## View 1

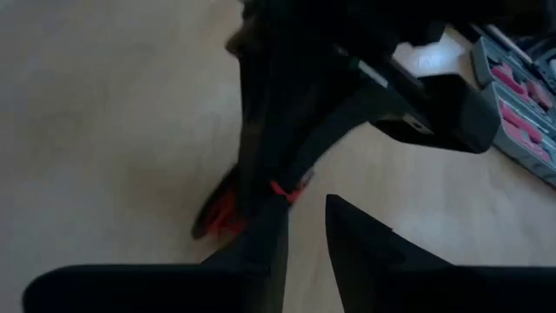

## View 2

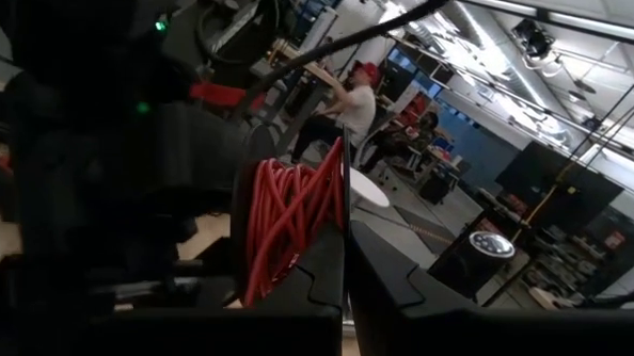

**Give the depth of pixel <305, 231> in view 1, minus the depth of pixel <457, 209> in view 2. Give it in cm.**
-502.8 centimeters

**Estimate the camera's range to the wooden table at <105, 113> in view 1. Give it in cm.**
17.7 centimeters

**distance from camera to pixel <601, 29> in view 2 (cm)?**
308.2 centimeters

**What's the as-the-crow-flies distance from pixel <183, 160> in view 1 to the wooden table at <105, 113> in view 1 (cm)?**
5.6 centimeters

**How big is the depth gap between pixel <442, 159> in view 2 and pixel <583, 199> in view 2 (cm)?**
310.0 centimeters

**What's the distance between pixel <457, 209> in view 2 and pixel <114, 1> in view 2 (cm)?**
557.8 centimeters

